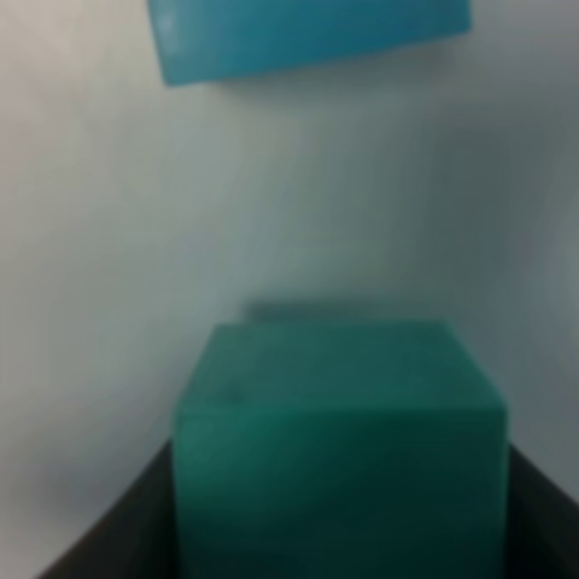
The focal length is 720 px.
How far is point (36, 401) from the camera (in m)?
0.133
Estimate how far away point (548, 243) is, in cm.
13.6
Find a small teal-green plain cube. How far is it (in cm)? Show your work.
Pixel: (341, 446)
Endpoints: (173, 449), (507, 449)
Size in pixels = 507 - 173 = 334 px
Actual size ≈ 4.3 cm
Distance = focal length * actual size / size in pixels = 720 * 4.3 / 334 = 9.3 cm
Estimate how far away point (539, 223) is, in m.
0.135
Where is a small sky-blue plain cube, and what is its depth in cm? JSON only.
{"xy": [310, 29], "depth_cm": 10.2}
